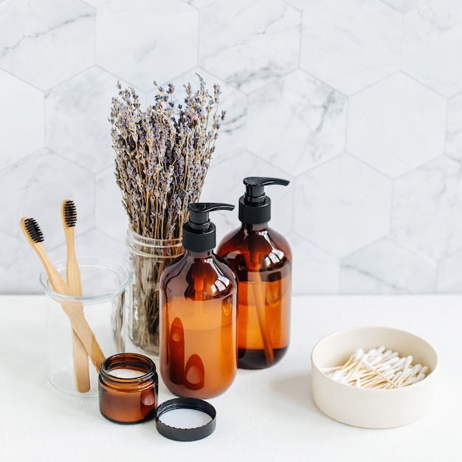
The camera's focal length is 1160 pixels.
How wide does the hand have to open to take the white ceramic bowl?
Options: 32.9 cm | 11.8 cm | 7.1 cm | 19.7 cm
Answer: 11.8 cm
Let me know whether the short amber pump bottle at (198, 312) exceeds 12 cm in width.
Options: No | Yes
Answer: No
In the real world, how wide is the clear glass jar at (94, 320)?
Options: 15.1 cm | 29.6 cm | 7.7 cm
Answer: 7.7 cm
Which is physically bigger? the clear glass jar at (94, 320) or the short amber pump bottle at (198, 312)
Options: the clear glass jar | the short amber pump bottle
Answer: the short amber pump bottle
